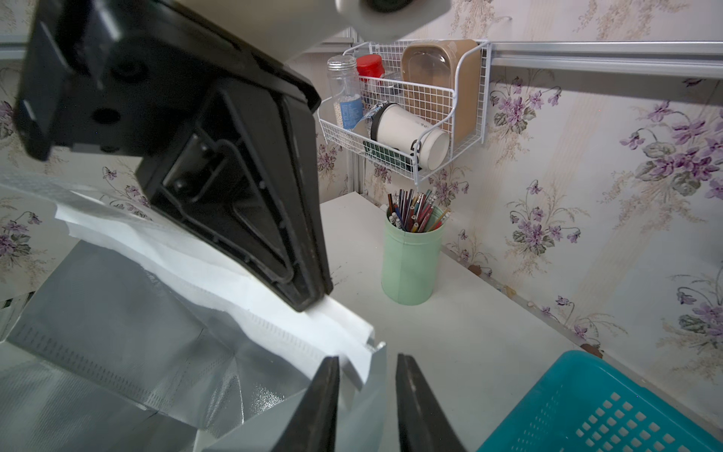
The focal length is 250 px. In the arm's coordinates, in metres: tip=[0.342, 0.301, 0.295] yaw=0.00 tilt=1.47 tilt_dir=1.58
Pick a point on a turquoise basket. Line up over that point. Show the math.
Turquoise basket: pixel (586, 408)
Where the gripper would land: (365, 369)
Gap right in the picture: about 0.262 m
Gap up in the picture: about 0.094 m (measured in the arm's xy plane; from this camera angle, the point appears below the landing spot)
Picture right, in the arm's axes = (cos(yaw), sin(yaw)) = (cos(0.00), sin(0.00)) = (1.000, 0.000)
Picture up, in the arm's axes = (-sin(yaw), cos(yaw)) = (0.000, 1.000)
Move = gap right * picture right + gap up * picture up = 0.262 * (1.000, 0.000) + 0.094 * (0.000, 1.000) = (0.262, 0.094) m
Goal = tip + move = (0.342, 0.301) + (0.262, 0.094) = (0.604, 0.395) m
Length of the move = sqrt(0.262^2 + 0.094^2) = 0.278 m
Lined up before the move (within 0.02 m)? 0.278 >= 0.02, so no
